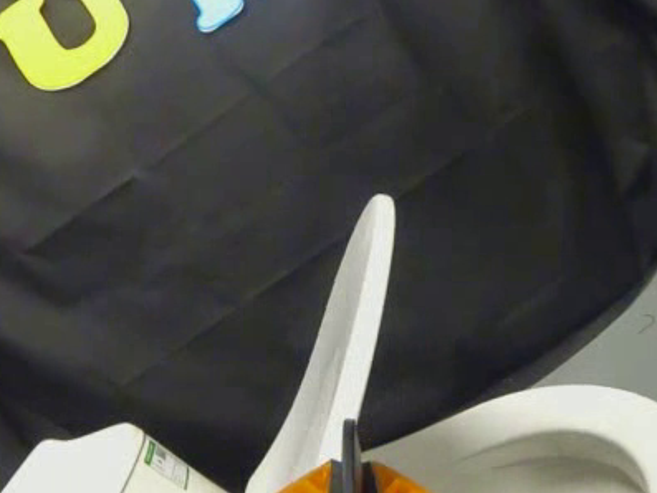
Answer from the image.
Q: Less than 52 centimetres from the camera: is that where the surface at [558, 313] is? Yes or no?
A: no
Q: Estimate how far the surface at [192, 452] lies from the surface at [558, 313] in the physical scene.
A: ~93.6 centimetres
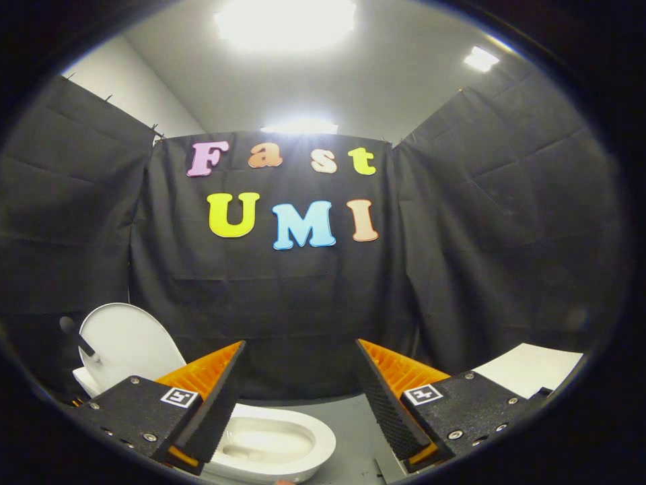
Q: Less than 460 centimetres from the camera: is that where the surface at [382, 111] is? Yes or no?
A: yes
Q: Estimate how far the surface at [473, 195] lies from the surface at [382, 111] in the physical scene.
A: ~263.7 centimetres
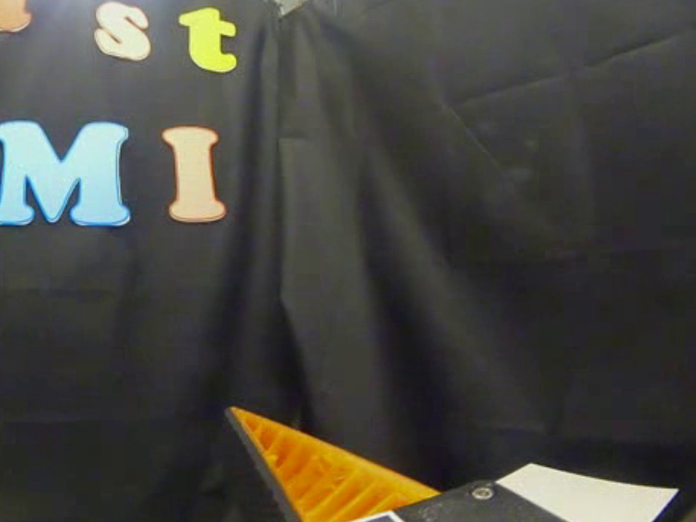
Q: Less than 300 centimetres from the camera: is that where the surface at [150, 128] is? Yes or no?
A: yes
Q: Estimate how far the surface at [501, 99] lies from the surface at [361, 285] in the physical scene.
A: ~52.2 centimetres
